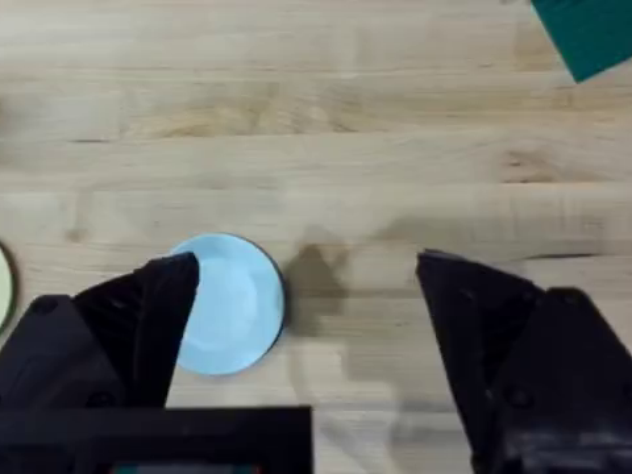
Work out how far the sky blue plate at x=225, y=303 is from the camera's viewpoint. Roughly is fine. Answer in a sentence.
The image puts the sky blue plate at x=225, y=303 at a depth of 39 cm.
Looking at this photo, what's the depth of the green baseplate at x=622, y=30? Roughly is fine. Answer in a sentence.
The green baseplate at x=622, y=30 appears at a camera distance of 38 cm.
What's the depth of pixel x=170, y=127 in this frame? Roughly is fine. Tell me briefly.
The distance between the lens and pixel x=170, y=127 is 41 cm.
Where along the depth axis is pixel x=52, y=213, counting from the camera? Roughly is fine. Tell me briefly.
The camera is separated from pixel x=52, y=213 by 42 cm.
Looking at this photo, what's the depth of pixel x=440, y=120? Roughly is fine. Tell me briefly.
Pixel x=440, y=120 is at a depth of 39 cm.
